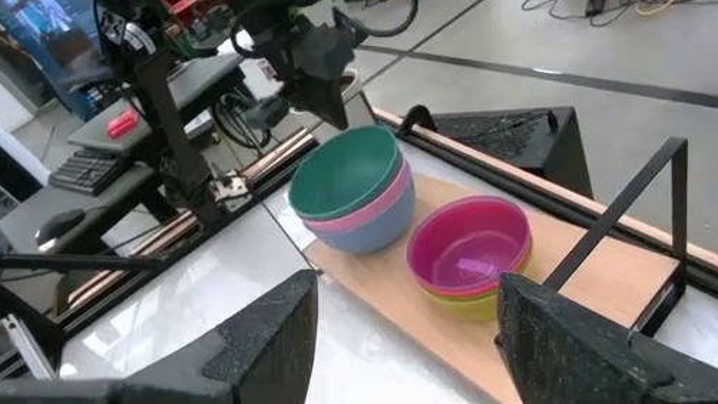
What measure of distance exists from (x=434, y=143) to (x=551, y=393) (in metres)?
0.735

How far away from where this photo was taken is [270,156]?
1024mm

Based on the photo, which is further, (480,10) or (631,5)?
(480,10)

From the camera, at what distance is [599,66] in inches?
92.62

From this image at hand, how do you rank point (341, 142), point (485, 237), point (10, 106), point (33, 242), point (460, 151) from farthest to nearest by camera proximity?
point (10, 106) > point (33, 242) > point (460, 151) > point (341, 142) > point (485, 237)

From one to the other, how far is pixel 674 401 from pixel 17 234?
1539 mm

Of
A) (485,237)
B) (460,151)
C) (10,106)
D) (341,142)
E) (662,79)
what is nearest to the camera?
(485,237)

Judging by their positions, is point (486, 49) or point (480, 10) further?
point (480, 10)

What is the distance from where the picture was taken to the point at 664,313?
399 millimetres

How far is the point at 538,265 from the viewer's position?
0.455 metres

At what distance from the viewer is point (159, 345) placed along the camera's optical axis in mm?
724

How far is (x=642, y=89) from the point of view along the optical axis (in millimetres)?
2071

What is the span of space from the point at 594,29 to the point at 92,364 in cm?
288.8

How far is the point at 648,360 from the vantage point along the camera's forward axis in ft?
0.206

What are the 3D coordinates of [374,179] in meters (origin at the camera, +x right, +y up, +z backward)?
(0.021, 0.029, -0.617)

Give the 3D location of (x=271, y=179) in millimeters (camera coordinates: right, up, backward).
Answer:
(-178, 45, -950)

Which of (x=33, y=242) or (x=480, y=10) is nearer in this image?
(x=33, y=242)

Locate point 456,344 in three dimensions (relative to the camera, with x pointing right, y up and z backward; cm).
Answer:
(9.2, -13.4, -43.2)

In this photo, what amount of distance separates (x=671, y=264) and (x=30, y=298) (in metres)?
1.070

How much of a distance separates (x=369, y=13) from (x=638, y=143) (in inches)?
143.78

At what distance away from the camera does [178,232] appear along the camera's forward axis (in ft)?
3.092

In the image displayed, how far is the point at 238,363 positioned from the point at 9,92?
5.652 meters

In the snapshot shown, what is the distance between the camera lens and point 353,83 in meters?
0.753
